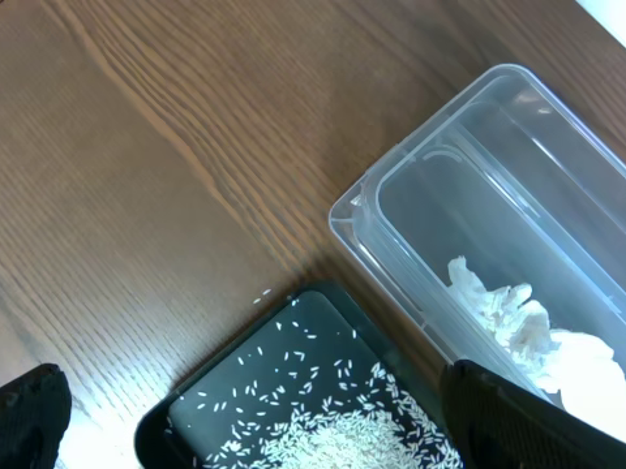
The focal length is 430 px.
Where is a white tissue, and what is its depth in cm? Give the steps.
Location: (566, 362)
Opposite edges: (535, 384), (579, 333)
Size in pixels = sqrt((579 - 535)^2 + (384 - 333)^2) = 67 px
True size: about 4.9 cm
Distance from the camera = focal length * true size / size in pixels = 430 * 4.9 / 67 = 31.4 cm
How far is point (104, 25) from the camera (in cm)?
37.8
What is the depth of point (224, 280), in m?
0.349
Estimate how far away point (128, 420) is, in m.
0.336
